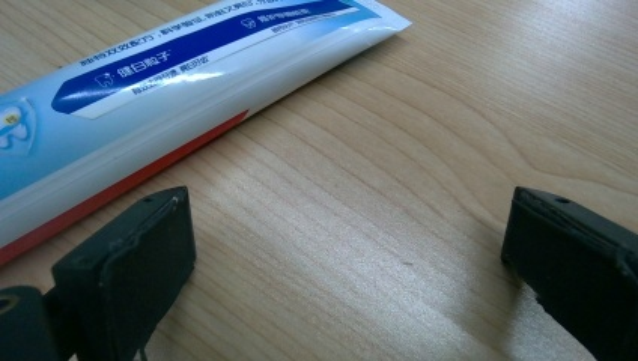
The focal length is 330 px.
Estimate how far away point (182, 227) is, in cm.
8.0
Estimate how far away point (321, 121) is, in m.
0.12
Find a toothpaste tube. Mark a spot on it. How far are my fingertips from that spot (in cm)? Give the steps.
Where the fingertips would meet: at (344, 205), depth ≈ 11.2 cm
Toothpaste tube: at (104, 121), depth ≈ 8.8 cm
Ahead = object depth - fingertip depth = 8.8 - 11.2 = -2.4 cm
Right of the fingertips ≈ -6.7 cm
Down from the fingertips ≈ -2.5 cm
Total distance = √(ahead² + right² + down²) = √((-2.4)² + (-6.7)² + (-2.5)²) = 7.5 cm
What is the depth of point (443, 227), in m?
0.10
